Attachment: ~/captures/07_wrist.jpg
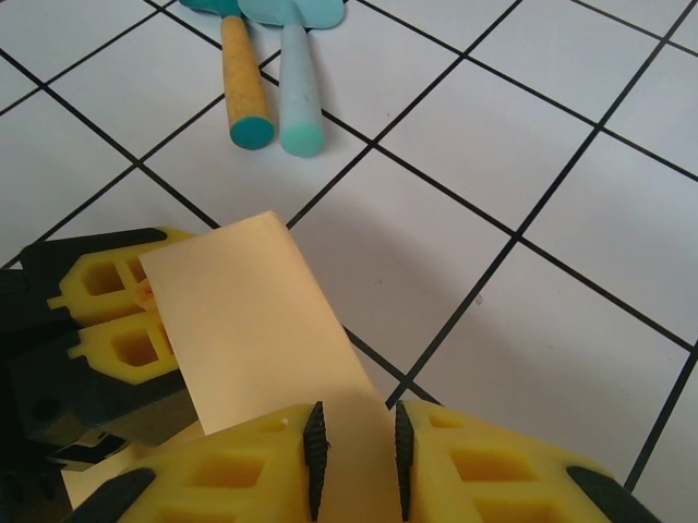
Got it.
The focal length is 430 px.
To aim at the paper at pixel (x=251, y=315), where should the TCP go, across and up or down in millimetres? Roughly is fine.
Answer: left: 27 mm, then up: 12 mm
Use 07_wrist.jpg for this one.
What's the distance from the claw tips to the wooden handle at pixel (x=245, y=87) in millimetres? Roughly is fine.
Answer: approx. 218 mm
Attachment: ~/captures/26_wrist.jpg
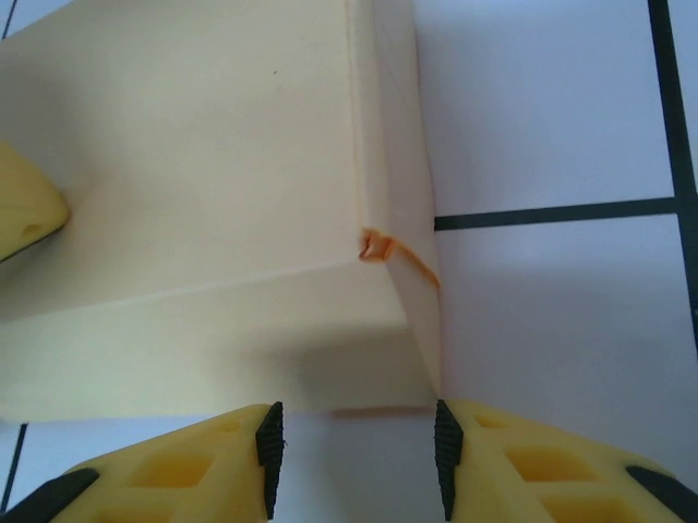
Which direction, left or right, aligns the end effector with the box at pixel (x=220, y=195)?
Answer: left
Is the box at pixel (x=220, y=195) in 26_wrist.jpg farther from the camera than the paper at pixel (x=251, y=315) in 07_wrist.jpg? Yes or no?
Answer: no
